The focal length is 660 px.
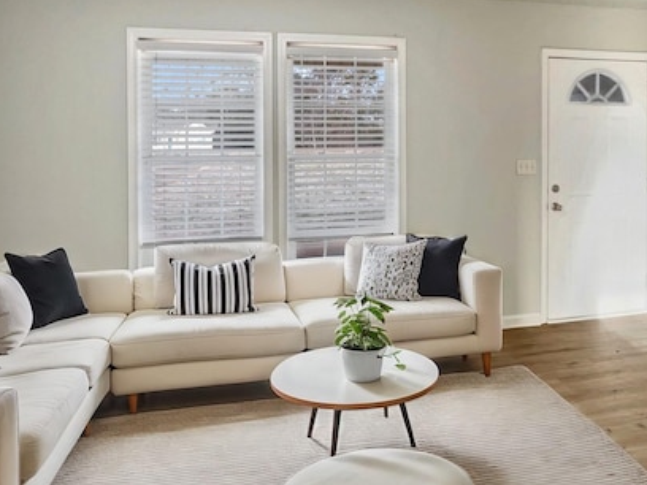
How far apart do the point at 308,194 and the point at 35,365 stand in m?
2.31

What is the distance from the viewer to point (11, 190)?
440cm

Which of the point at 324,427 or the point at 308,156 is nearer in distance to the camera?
the point at 324,427

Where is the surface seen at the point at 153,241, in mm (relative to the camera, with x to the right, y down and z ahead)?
(-1158, -3, 4584)

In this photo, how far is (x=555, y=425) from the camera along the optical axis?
313cm

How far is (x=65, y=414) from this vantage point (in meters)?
2.58

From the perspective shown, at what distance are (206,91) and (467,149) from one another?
193cm

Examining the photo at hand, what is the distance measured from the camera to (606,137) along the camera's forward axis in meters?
5.13

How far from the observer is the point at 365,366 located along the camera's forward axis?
9.06 feet

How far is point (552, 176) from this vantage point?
505 cm

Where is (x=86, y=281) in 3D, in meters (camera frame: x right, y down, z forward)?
(-1.39, 0.23, 3.96)

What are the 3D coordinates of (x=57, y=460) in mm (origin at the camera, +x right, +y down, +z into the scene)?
(-1022, 845, 2594)

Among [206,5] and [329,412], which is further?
[206,5]

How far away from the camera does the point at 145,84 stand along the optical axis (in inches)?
178

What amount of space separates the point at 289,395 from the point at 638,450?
62.5 inches

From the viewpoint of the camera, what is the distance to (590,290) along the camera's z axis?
520 centimetres

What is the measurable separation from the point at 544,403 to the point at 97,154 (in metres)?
3.22

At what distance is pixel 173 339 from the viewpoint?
347cm

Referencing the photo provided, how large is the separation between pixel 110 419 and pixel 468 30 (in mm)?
3602

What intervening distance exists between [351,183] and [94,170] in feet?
5.73
